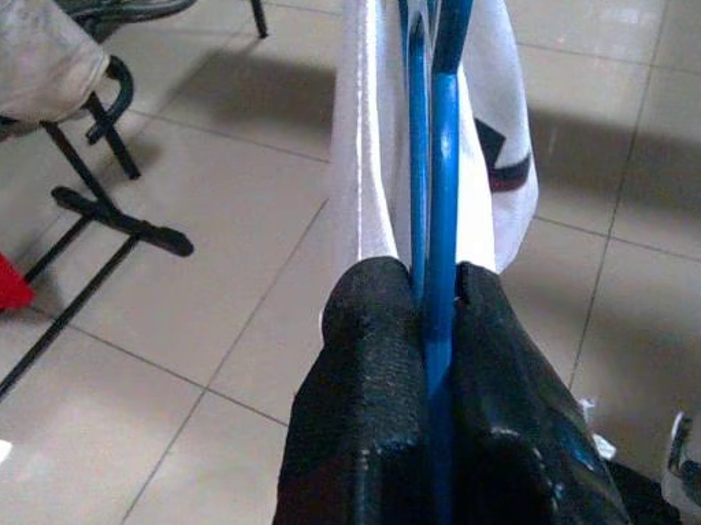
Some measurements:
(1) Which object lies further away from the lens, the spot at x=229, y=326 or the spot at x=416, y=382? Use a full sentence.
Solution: Looking at the spot at x=229, y=326 and the spot at x=416, y=382, the one further back is the spot at x=229, y=326.
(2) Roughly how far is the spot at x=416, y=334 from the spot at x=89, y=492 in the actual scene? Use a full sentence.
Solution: The segment joining the spot at x=416, y=334 and the spot at x=89, y=492 has a length of 0.943 meters.
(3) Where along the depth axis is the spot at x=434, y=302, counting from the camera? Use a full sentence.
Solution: The distance from the camera to the spot at x=434, y=302 is 0.073 meters.
